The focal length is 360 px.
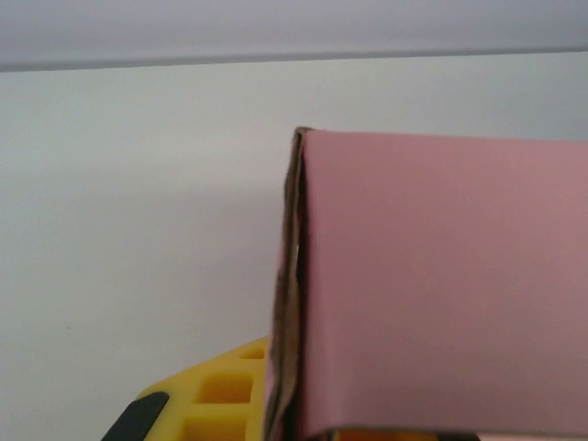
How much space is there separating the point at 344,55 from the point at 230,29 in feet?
0.490

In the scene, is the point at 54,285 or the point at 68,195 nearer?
the point at 54,285

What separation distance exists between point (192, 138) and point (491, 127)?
323 millimetres

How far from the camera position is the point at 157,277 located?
25.5 centimetres

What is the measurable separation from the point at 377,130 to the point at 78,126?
29.4 cm

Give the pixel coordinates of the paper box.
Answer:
[441,285]

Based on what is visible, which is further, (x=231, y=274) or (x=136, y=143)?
(x=136, y=143)

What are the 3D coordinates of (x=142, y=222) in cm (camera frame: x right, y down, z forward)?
(-11.5, 0.2, 28.0)

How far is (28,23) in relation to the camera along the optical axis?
15.42 inches

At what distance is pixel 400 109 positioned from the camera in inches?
15.69

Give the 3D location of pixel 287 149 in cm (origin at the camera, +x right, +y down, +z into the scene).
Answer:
(-0.4, -6.8, 34.4)

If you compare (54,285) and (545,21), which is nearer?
(54,285)

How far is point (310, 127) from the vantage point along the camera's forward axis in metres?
0.366

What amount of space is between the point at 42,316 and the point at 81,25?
34.0 centimetres

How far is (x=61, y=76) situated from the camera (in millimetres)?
371

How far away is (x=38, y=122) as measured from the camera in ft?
1.084

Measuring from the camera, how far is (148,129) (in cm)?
34.0

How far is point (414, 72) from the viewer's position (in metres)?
0.447
